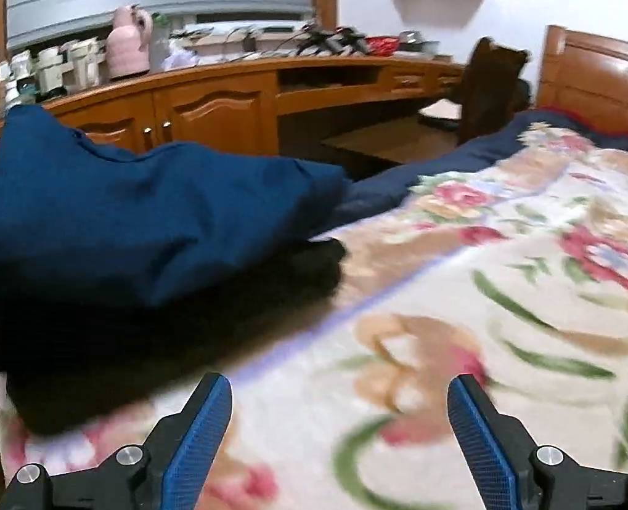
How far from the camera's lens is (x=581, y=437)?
0.764 feet

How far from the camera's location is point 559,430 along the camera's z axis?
24.2 cm

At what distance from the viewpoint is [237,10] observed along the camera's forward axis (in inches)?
57.98

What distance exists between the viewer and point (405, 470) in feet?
0.739

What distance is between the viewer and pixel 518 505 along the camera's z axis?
5.6 cm

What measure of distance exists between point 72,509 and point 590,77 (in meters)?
1.689

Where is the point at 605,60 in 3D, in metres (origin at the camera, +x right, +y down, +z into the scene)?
(1.086, -0.766, 1.043)

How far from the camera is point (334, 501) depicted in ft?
0.675

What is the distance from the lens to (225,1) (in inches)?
55.39

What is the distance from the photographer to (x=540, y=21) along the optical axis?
122.7cm

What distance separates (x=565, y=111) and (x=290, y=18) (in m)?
1.324

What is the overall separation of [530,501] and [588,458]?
0.254 m

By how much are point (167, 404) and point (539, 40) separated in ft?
5.797

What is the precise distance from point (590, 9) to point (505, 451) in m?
1.792

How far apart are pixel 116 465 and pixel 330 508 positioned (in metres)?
0.182

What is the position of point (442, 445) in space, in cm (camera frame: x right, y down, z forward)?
(8.9, 13.4, 24.2)

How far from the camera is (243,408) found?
0.267 metres

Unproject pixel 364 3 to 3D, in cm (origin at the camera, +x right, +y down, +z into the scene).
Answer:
(24.1, -136.3, 178.5)
